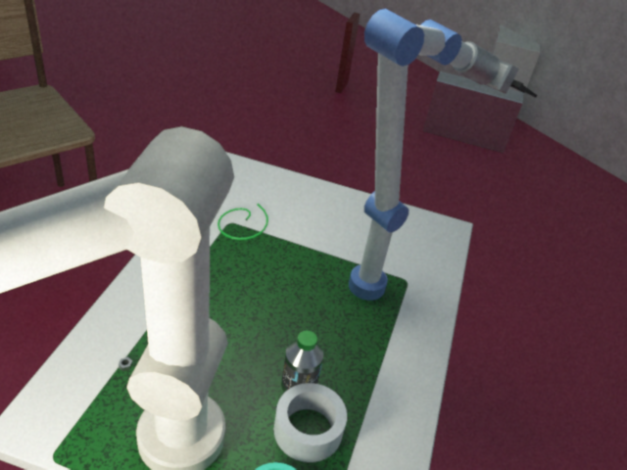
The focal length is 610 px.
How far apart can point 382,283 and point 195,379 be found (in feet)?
1.694

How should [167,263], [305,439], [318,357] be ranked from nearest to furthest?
1. [167,263]
2. [305,439]
3. [318,357]

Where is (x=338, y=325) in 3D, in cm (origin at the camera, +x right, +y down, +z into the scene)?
(4.7, 16.9, 113.8)

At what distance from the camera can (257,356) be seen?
1062 millimetres

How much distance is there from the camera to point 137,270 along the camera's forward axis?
118.2 centimetres

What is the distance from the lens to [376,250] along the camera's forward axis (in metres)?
1.126

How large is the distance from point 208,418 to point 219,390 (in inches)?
3.29

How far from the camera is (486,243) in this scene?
8.754 ft

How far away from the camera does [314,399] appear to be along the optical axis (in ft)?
3.202

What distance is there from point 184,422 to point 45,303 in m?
1.484

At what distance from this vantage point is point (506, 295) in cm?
243.4

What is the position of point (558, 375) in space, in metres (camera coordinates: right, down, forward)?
(0.876, 0.502, 2.154)

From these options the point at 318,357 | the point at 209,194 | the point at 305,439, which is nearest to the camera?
the point at 209,194

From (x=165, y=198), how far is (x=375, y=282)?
0.683 meters

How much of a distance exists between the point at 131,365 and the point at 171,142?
530mm

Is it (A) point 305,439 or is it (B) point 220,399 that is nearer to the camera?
(A) point 305,439

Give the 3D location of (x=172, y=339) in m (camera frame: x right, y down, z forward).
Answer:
(-0.165, 0.122, 0.723)

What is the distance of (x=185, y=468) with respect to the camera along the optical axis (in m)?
0.869

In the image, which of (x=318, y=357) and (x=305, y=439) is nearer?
(x=305, y=439)

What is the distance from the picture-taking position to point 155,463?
869 millimetres

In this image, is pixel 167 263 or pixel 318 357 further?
pixel 318 357

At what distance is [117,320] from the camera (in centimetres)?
108.6

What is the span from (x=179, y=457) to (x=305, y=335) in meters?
0.251
